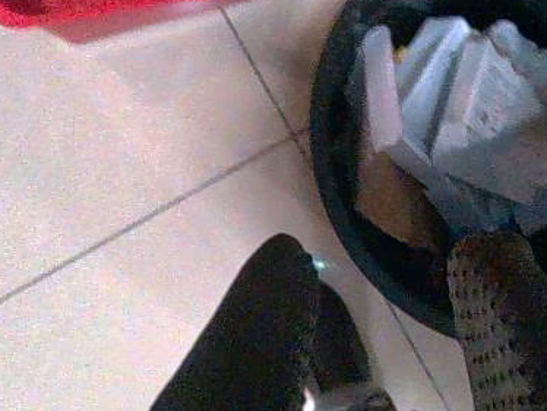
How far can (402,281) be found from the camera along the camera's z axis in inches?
16.10

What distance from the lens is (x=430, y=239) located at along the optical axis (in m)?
0.473

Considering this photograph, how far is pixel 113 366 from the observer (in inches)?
22.32

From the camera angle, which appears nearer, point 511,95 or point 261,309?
point 261,309

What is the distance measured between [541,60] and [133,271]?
39.5 centimetres

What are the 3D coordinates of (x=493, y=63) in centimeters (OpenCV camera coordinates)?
(16.4, -10.6, 43.2)

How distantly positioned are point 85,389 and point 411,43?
423mm

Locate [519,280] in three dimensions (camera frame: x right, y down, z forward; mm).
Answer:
(33, 10, 77)

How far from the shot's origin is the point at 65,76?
1.826 feet

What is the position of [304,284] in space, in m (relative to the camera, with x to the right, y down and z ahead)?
(0.005, 0.011, 0.086)

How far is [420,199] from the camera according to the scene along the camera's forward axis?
46.7 cm

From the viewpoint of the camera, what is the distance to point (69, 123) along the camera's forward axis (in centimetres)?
56.1

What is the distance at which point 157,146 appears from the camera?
563mm

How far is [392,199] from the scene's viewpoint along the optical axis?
0.456 meters

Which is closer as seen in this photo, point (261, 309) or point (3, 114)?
point (261, 309)

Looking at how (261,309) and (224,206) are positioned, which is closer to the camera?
(261,309)

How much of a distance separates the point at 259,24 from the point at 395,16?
14.9 centimetres

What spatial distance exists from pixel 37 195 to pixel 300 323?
1.751 feet

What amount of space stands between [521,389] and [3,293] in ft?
1.888

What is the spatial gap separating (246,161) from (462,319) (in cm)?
47.5

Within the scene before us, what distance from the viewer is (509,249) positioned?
3.40 inches
